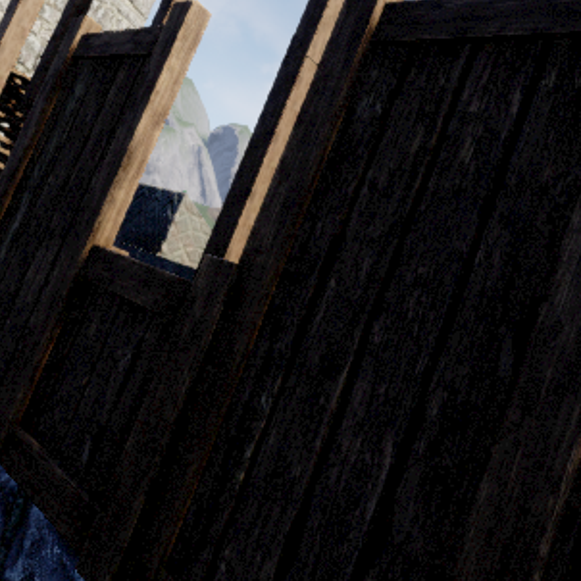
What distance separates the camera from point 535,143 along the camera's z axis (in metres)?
1.61

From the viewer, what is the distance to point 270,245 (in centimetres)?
199

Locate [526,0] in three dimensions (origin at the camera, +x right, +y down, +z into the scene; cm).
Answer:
(65, -82, 172)

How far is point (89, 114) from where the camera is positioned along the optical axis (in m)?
3.06

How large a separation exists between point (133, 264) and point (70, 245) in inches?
18.6

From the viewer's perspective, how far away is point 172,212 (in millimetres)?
8571

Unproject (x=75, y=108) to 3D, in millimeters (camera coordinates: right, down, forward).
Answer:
(-1179, -1004, 3178)

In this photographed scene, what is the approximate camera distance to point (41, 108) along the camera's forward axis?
130 inches

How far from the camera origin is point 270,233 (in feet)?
6.56

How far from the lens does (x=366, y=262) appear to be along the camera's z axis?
1808 mm

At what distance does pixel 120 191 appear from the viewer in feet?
8.76

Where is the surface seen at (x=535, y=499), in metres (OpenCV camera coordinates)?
(0.49, 0.41, 1.36)

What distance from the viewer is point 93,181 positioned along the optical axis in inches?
112
